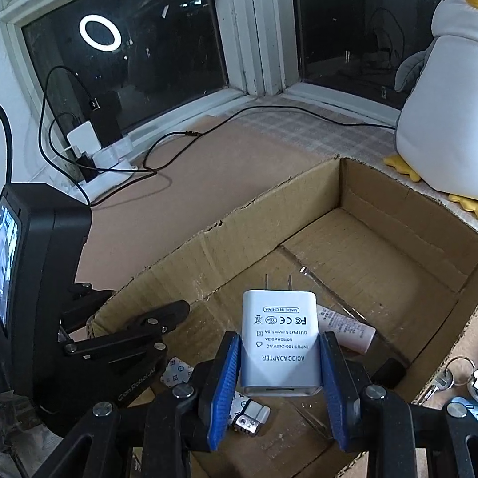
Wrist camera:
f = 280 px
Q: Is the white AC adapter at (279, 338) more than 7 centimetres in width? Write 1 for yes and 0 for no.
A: 0
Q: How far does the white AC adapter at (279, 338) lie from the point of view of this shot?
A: about 11.5 centimetres
